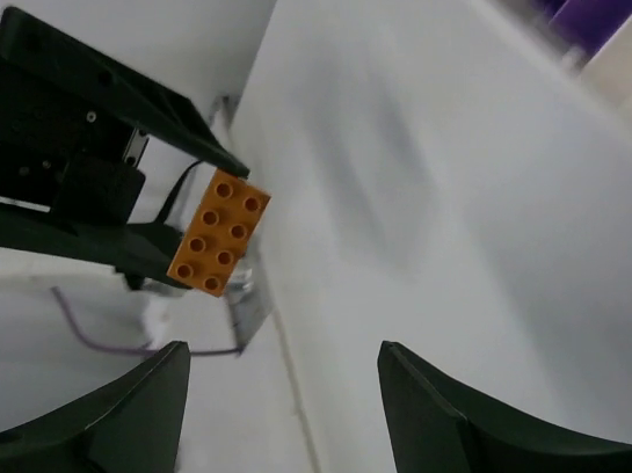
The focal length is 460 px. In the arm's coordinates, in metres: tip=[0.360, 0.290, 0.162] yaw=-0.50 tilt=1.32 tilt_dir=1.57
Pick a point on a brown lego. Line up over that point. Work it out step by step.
Brown lego: at (231, 209)
Where the gripper would land: (582, 349)
Offset right in the image: about -0.086 m
Offset up in the image: about 0.075 m
Image right, in the arm's axes = (cos(yaw), sin(yaw)) = (cos(-0.50), sin(-0.50)) = (0.878, -0.479)
Image up, in the arm's axes = (-sin(yaw), cos(yaw)) = (0.479, 0.878)
Move = offset right * image right + offset up * image up = -0.086 * (0.878, -0.479) + 0.075 * (0.479, 0.878) = (-0.040, 0.107) m
New position = tip + move = (0.360, 0.290) + (-0.040, 0.107) = (0.320, 0.397) m
Length of the move = sqrt((-0.040)^2 + 0.107^2) = 0.114 m
Already lined up (within 0.02 m)? 0.114 >= 0.02, so no
